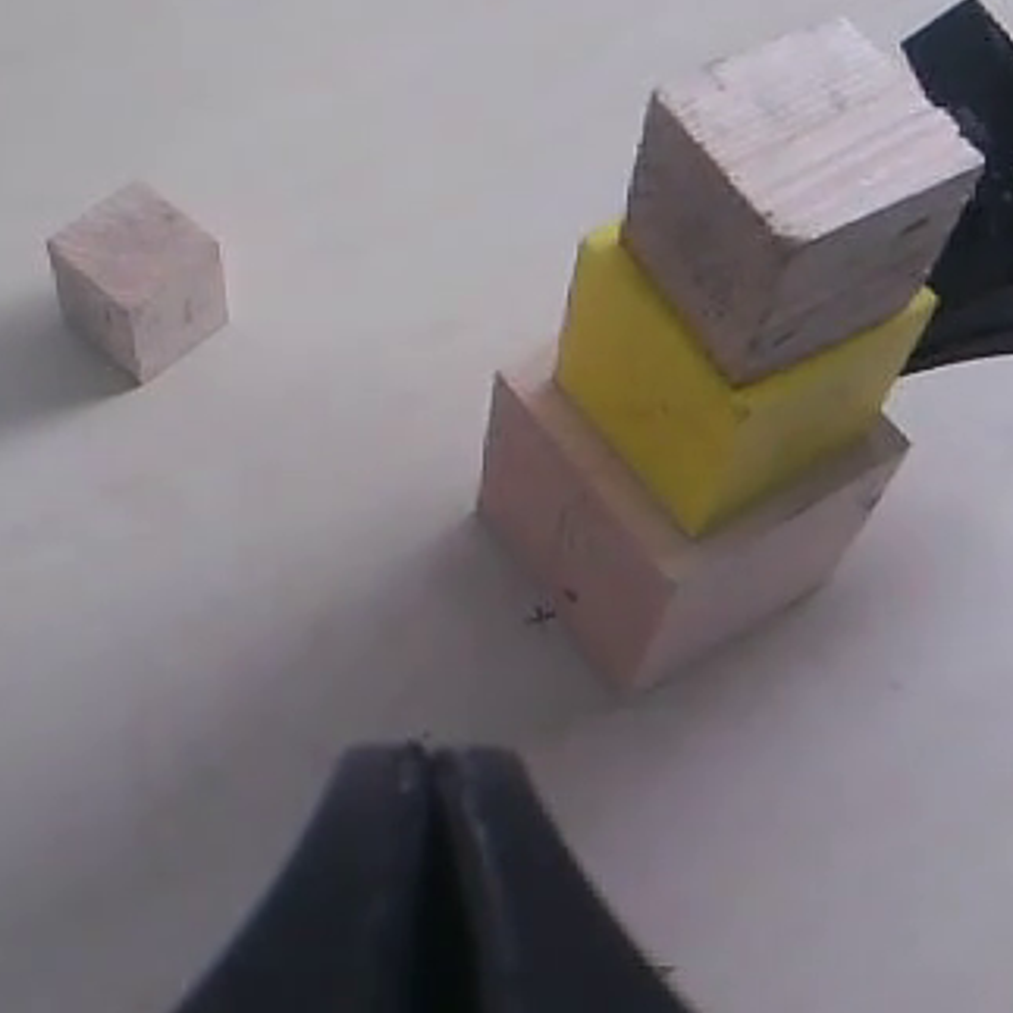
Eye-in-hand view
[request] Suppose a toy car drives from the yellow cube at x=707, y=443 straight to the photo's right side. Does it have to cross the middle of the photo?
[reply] no
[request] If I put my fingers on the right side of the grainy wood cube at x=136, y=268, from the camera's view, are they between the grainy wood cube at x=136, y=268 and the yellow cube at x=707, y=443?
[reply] yes
